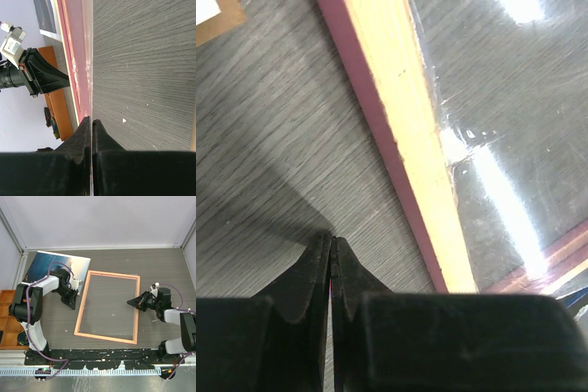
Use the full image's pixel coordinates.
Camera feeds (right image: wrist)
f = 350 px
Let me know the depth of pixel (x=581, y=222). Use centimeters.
27.2 centimeters

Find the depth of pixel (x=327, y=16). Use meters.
0.096 meters

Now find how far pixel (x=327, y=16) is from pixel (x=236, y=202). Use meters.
0.065 meters

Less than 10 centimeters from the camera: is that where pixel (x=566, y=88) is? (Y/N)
N

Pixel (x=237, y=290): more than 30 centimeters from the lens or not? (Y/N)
N

